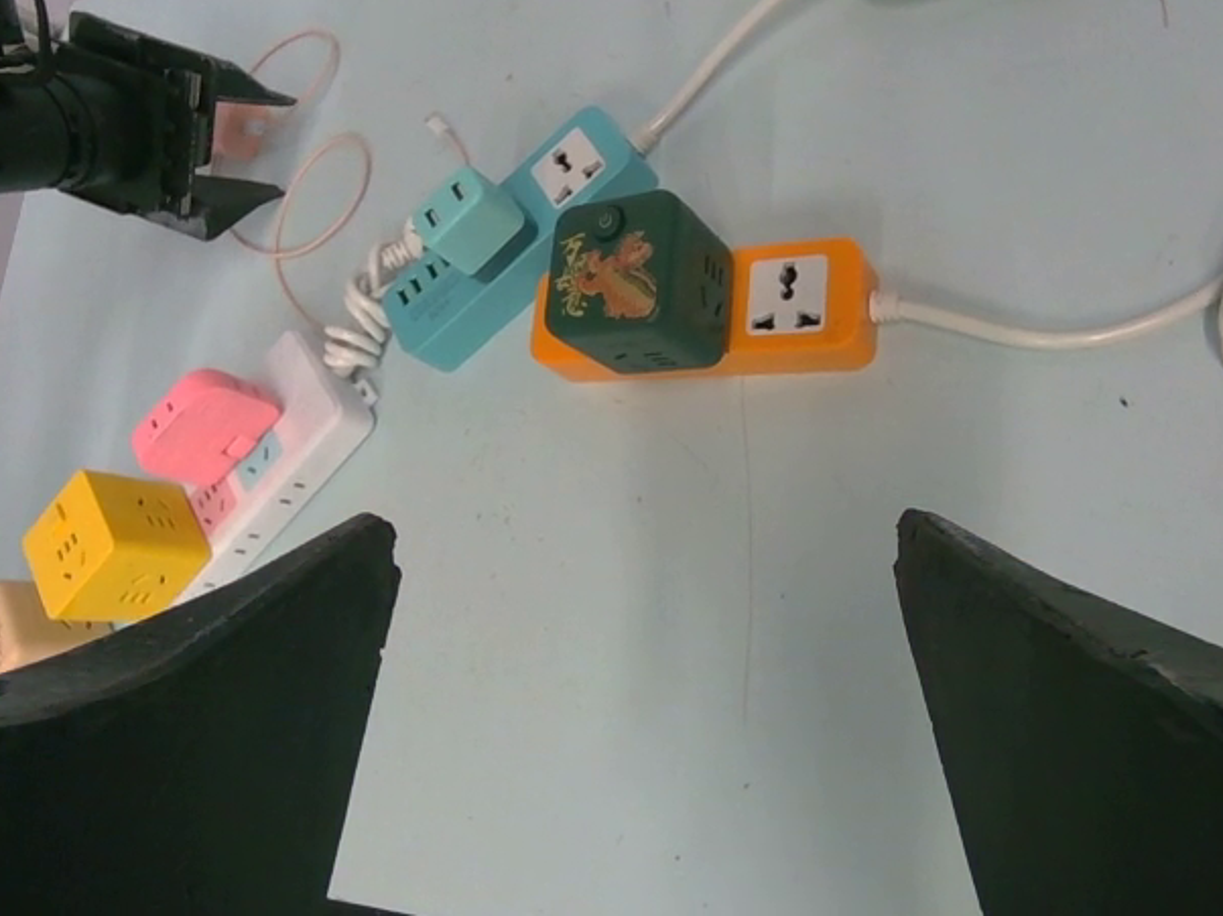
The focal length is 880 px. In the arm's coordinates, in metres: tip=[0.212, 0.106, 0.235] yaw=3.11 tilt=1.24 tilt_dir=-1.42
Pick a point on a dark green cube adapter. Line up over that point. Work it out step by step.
Dark green cube adapter: at (642, 267)
Going straight down, the gripper lands at: (921, 630)
Error right in the image ~ -0.071 m
Error up in the image ~ 0.130 m
Image right, in the arm's axes = (cos(yaw), sin(yaw)) = (cos(3.11), sin(3.11)) = (-1.000, 0.032)
Image up, in the arm's axes = (-sin(yaw), cos(yaw)) = (-0.032, -1.000)
Move = error right * image right + error up * image up = -0.071 * (-1.000, 0.032) + 0.130 * (-0.032, -1.000) = (0.067, -0.132) m
Goal = tip + move = (0.212, 0.106) + (0.067, -0.132) = (0.279, -0.026) m
Distance to move = sqrt(0.067**2 + (-0.132)**2) = 0.148 m
Lined up already (within 0.02 m)? 0.148 >= 0.02, so no
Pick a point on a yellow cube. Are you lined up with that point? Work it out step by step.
Yellow cube: at (116, 549)
Going straight down, the gripper lands at: (921, 630)
Error right in the image ~ -0.374 m
Error up in the image ~ 0.046 m
Image right, in the arm's axes = (cos(yaw), sin(yaw)) = (cos(3.11), sin(3.11)) = (-1.000, 0.032)
Image up, in the arm's axes = (-sin(yaw), cos(yaw)) = (-0.032, -1.000)
Move = error right * image right + error up * image up = -0.374 * (-1.000, 0.032) + 0.046 * (-0.032, -1.000) = (0.373, -0.058) m
Goal = tip + move = (0.212, 0.106) + (0.373, -0.058) = (0.585, 0.048) m
Distance to move = sqrt(0.373**2 + (-0.058)**2) = 0.377 m
Lined up (within 0.02 m)? 0.377 >= 0.02, so no
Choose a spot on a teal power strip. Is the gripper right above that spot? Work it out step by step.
Teal power strip: at (452, 305)
Going straight down, the gripper lands at: (921, 630)
Error right in the image ~ -0.215 m
Error up in the image ~ 0.170 m
Image right, in the arm's axes = (cos(yaw), sin(yaw)) = (cos(3.11), sin(3.11)) = (-1.000, 0.032)
Image up, in the arm's axes = (-sin(yaw), cos(yaw)) = (-0.032, -1.000)
Move = error right * image right + error up * image up = -0.215 * (-1.000, 0.032) + 0.170 * (-0.032, -1.000) = (0.210, -0.177) m
Goal = tip + move = (0.212, 0.106) + (0.210, -0.177) = (0.422, -0.071) m
Distance to move = sqrt(0.210**2 + (-0.177)**2) = 0.275 m
Lined up (within 0.02 m)? 0.275 >= 0.02, so no
